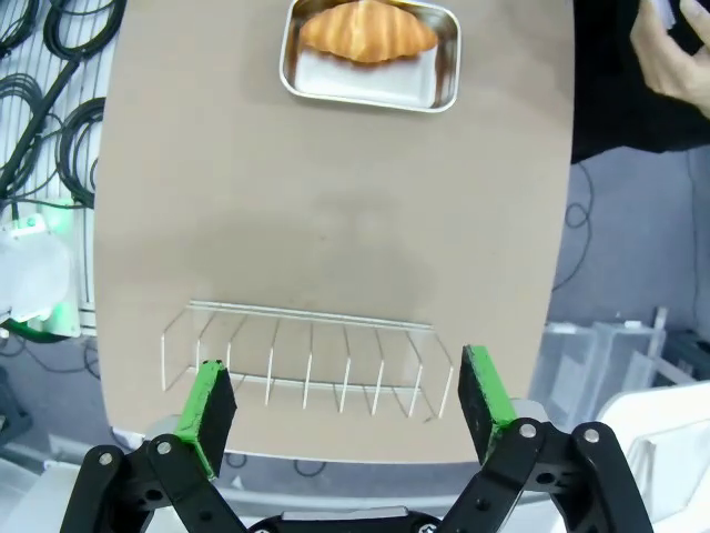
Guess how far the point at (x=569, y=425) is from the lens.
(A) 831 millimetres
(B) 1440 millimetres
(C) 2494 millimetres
(B)
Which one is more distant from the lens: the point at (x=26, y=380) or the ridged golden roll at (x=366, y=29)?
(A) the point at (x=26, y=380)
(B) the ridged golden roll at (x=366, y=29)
(A)
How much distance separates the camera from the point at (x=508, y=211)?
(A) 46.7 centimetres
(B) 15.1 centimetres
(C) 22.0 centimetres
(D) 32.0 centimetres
(A)
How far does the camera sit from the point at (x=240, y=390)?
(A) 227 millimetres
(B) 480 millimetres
(B)
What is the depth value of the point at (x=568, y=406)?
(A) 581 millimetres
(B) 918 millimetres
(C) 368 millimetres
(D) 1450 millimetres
(D)
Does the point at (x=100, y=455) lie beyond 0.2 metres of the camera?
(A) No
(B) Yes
(A)
